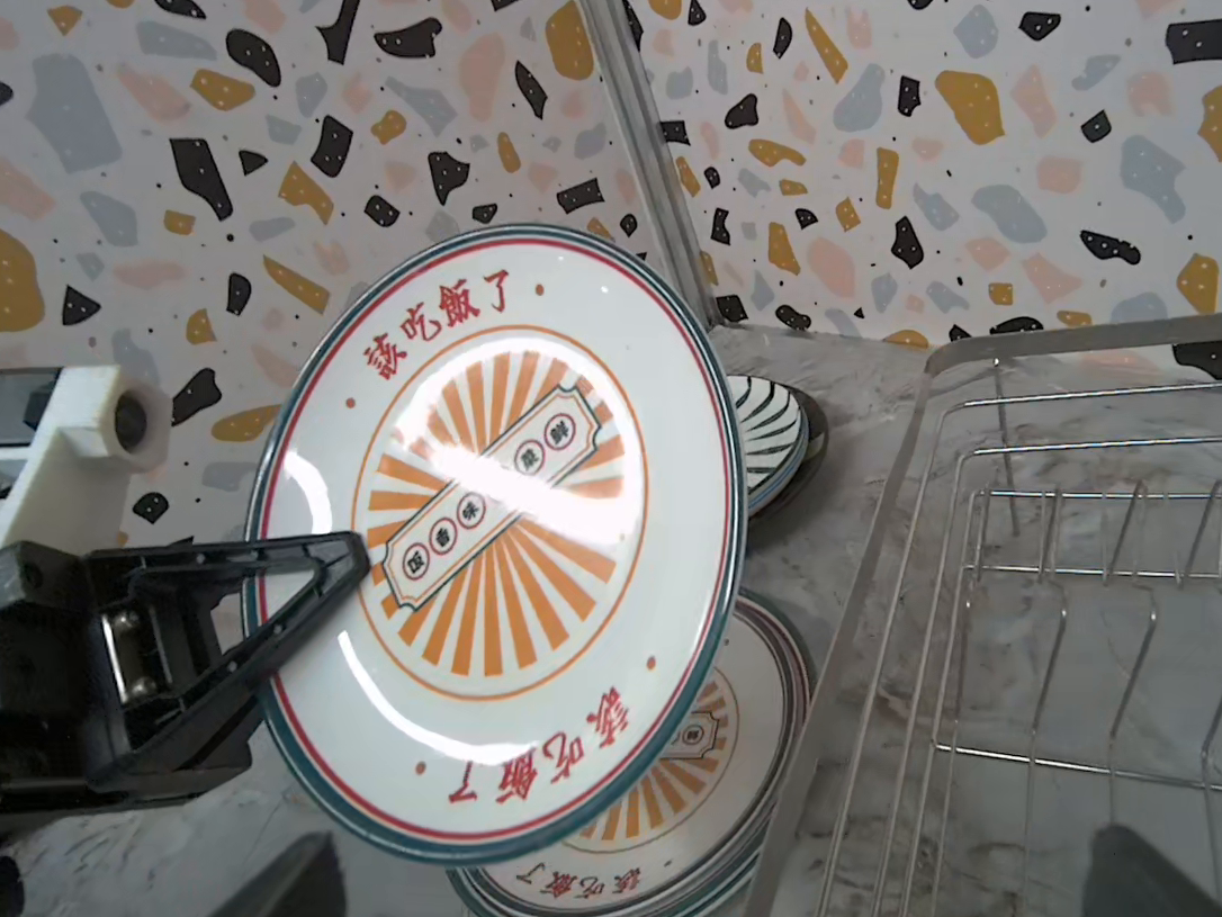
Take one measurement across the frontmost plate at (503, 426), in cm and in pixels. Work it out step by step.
Physical span ~ 17.7 cm
Opposite edges: (471, 234), (526, 850)
Apparent span = sqrt((526 - 471)**2 + (850 - 234)**2) = 618 px
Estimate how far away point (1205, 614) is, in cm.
37.1
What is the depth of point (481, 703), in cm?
22.8
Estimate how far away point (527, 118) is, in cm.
74.6
